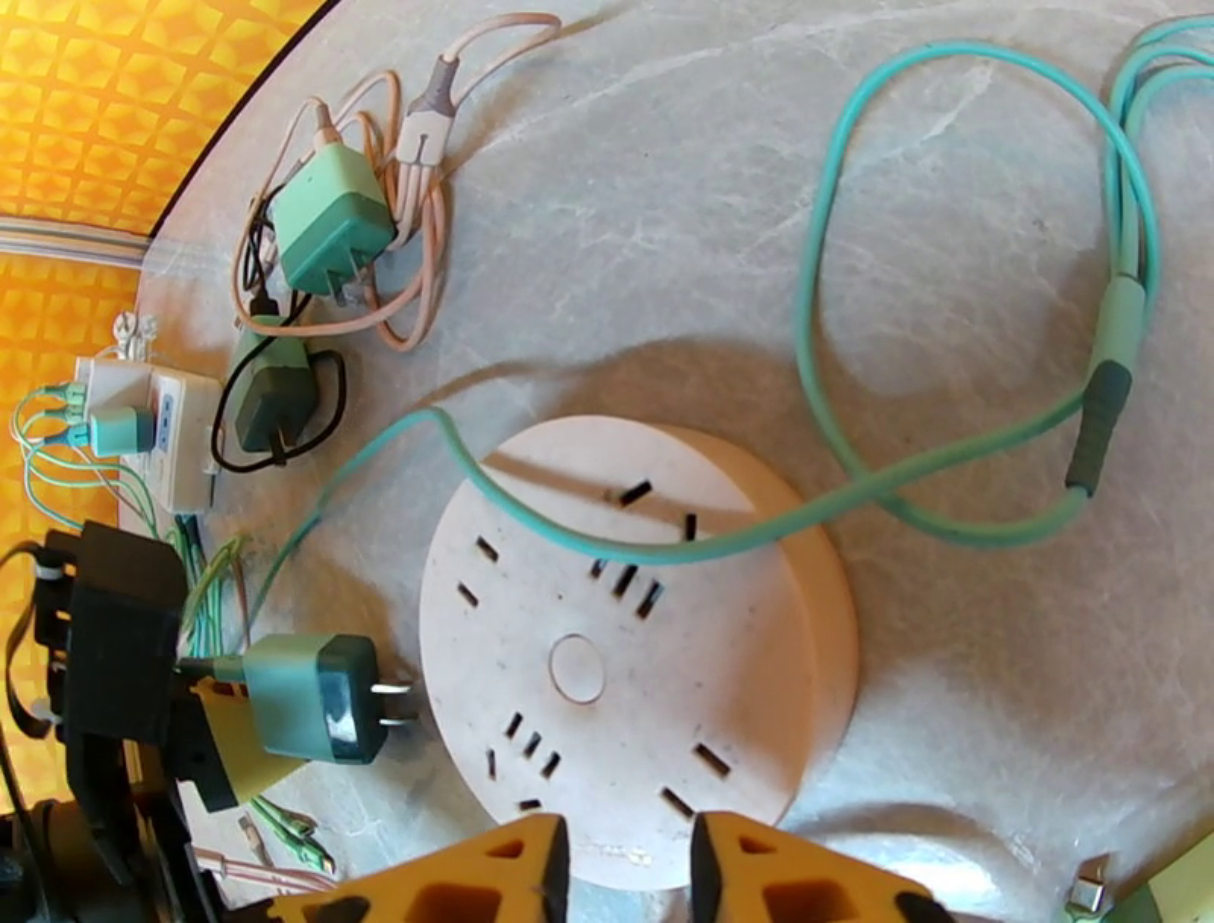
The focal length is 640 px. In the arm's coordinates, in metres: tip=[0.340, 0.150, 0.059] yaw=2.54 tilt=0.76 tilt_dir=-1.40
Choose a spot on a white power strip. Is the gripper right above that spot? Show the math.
White power strip: pixel (625, 700)
Spot straight below the gripper: (703, 771)
Error right in the image ~ -0.017 m
Error up in the image ~ 0.011 m
Image right, in the arm's axes = (cos(yaw), sin(yaw)) = (cos(2.54), sin(2.54)) = (-0.824, 0.566)
Image up, in the arm's axes = (-sin(yaw), cos(yaw)) = (-0.566, -0.824)
Move = error right * image right + error up * image up = -0.017 * (-0.824, 0.566) + 0.011 * (-0.566, -0.824) = (0.008, -0.019) m
Goal = tip + move = (0.340, 0.150) + (0.008, -0.019) = (0.348, 0.131) m
Distance to move = sqrt(0.008**2 + (-0.019)**2) = 0.021 m
Lined up (within 0.02 m)? 0.021 >= 0.02, so no
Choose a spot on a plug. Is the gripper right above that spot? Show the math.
Plug: pixel (317, 694)
Spot straight below the gripper: (703, 771)
Error right in the image ~ -0.136 m
Error up in the image ~ -0.011 m, ignoring height (the point only appears above the landing spot because of the viewpoint)
Image right, in the arm's axes = (cos(yaw), sin(yaw)) = (cos(2.54), sin(2.54)) = (-0.824, 0.566)
Image up, in the arm's axes = (-sin(yaw), cos(yaw)) = (-0.566, -0.824)
Move = error right * image right + error up * image up = -0.136 * (-0.824, 0.566) + (-0.011) * (-0.566, -0.824) = (0.118, -0.068) m
Goal = tip + move = (0.340, 0.150) + (0.118, -0.068) = (0.458, 0.082) m
Distance to move = sqrt(0.118**2 + (-0.068)**2) = 0.136 m
Lined up (within 0.02 m)? 0.136 >= 0.02, so no
